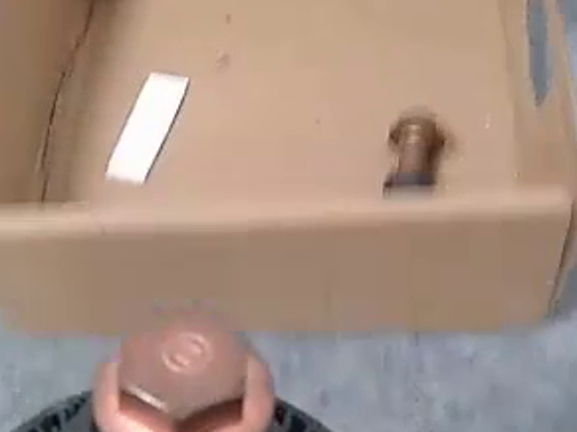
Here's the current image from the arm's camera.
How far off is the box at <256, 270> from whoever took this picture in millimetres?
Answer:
267 mm
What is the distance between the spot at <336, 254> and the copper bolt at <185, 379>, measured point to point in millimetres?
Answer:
153 mm
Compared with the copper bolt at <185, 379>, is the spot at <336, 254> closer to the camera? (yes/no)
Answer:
No
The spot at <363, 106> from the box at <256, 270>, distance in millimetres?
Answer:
118 mm
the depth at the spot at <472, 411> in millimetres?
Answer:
283 mm
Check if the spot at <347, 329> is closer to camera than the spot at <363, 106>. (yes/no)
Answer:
Yes
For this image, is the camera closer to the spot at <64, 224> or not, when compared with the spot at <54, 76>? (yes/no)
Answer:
Yes
